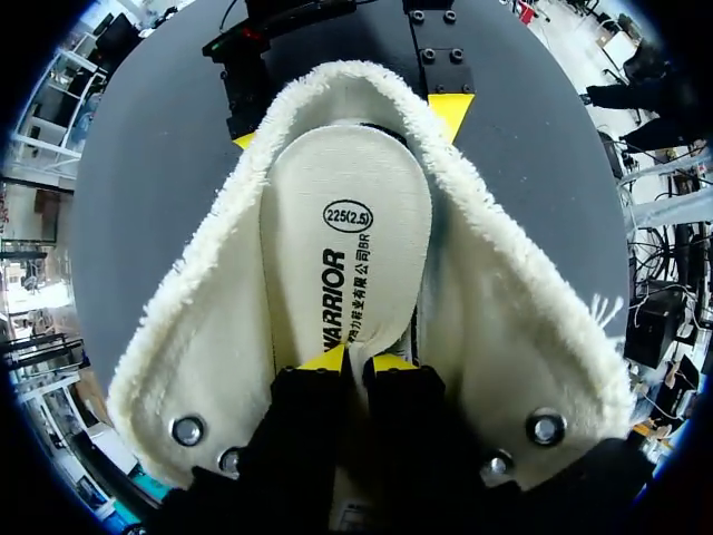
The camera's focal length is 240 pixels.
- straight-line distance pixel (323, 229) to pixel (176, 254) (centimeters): 12
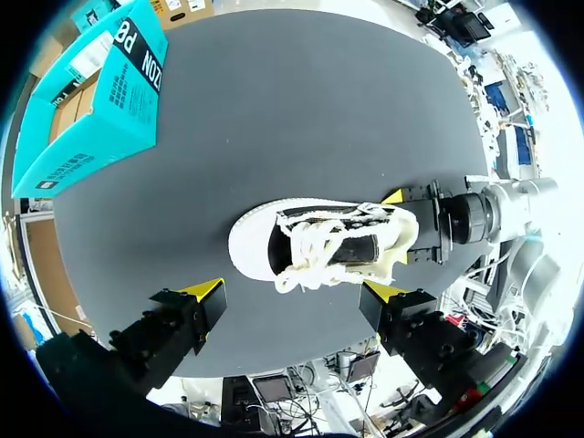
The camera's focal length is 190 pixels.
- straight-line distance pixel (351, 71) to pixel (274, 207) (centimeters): 28
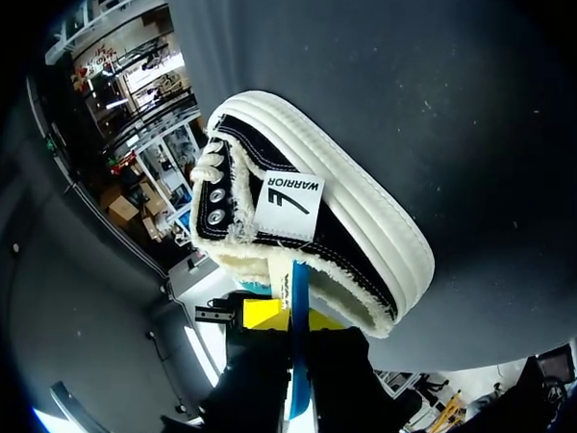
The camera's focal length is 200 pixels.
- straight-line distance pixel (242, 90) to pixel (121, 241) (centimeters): 329
